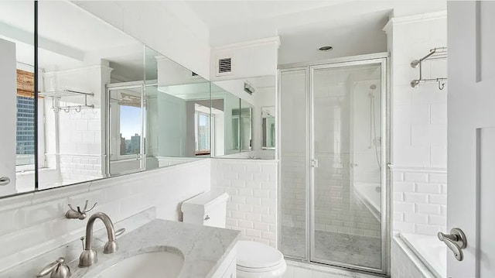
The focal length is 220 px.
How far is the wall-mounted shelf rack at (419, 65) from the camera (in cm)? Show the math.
Endpoints: (440, 47), (439, 90)
True span: about 35.0 cm
Span in the image = sqrt((440 - 439)^2 + (90 - 47)^2) = 43 px
Distance = focal length * true span / span in the image = 220 * 35.0 / 43 = 179.1 cm
